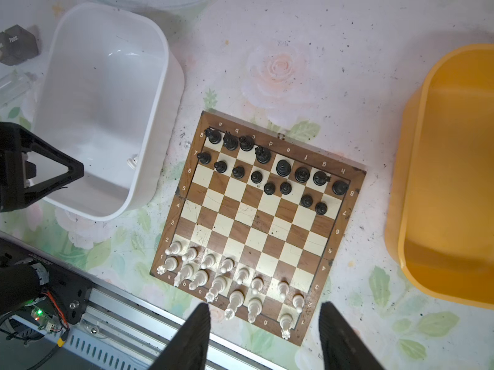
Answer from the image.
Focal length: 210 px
Q1. If the robot picked up the white plastic chessman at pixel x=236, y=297 and carried it over to the yellow tray at pixel x=477, y=224, would it move up or down in the image?
A1. up

Q2. Toward the yellow tray at pixel x=477, y=224: must the white plastic chessman shift left or right in the frame?
A2. right

Q3. As the frame is displayed, does the white plastic chessman sit down or up from the board at pixel x=240, y=224?
A3. down

Q4. Horizontally, relative to the board at pixel x=240, y=224, is the yellow tray at pixel x=477, y=224 left or right in the picture?
A4. right

